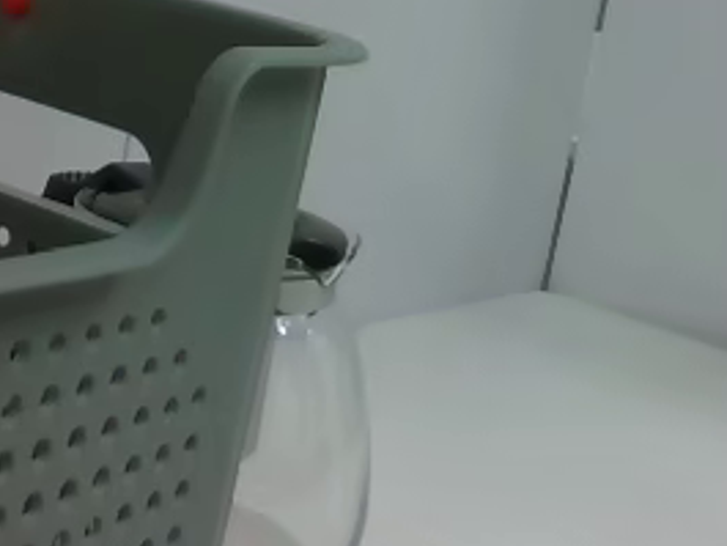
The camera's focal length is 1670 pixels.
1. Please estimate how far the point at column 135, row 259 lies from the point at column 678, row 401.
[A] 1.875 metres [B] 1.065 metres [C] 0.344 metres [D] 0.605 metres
D
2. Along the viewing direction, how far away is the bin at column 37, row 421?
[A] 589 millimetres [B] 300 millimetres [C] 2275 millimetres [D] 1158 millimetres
B
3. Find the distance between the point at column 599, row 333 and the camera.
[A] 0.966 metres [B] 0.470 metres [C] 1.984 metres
A
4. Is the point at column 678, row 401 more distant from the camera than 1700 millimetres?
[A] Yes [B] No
B
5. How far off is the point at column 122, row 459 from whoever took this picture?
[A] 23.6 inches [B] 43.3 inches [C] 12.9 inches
C
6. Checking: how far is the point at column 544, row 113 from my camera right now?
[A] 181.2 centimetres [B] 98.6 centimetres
B
